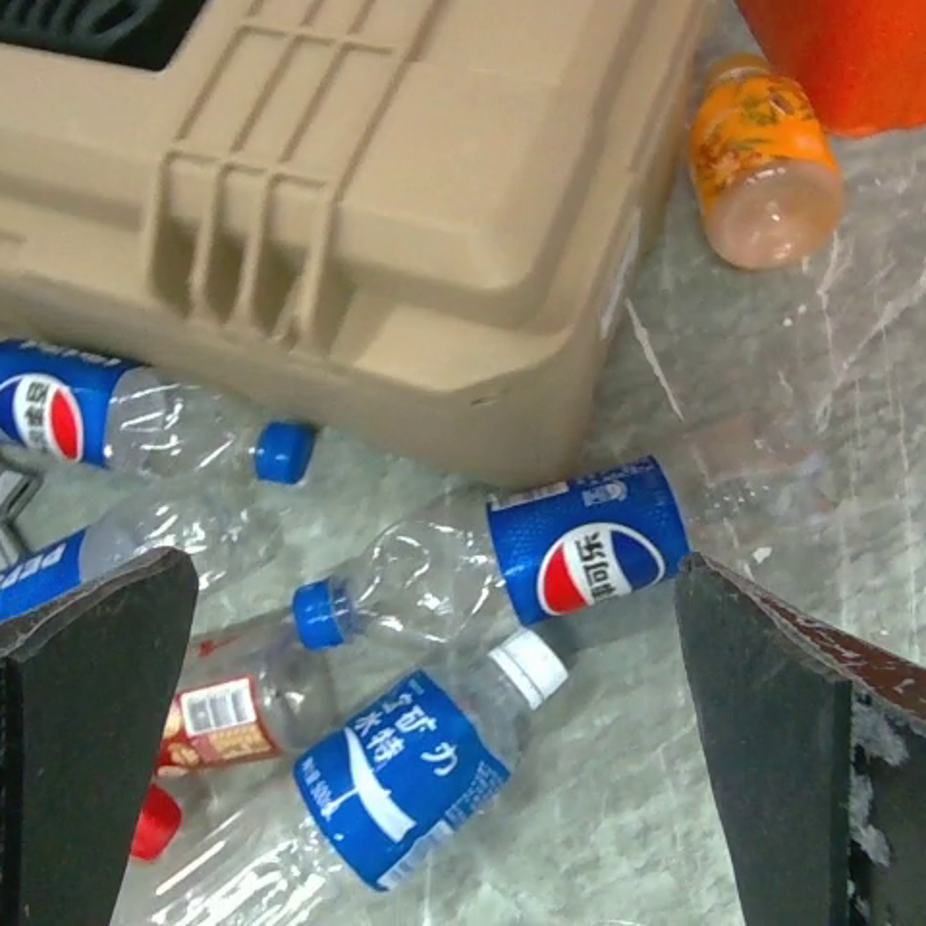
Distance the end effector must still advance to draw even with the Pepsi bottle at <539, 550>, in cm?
10.9 cm forward.
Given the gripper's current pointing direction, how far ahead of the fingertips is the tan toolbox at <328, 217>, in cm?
11.0 cm along the approach axis.
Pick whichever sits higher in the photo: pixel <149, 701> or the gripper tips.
In the photo, the gripper tips appear higher than pixel <149, 701>.
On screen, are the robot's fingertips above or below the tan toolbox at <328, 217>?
In the 2D image, the robot's fingertips are below the tan toolbox at <328, 217>.
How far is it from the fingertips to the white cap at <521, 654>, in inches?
Looks like 8.4 in.
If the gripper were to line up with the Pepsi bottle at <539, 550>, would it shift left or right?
Right, judging by the image.
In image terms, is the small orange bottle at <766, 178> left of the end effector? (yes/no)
No.
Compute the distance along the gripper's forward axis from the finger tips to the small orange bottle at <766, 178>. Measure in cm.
About 25.6 cm along the axis.
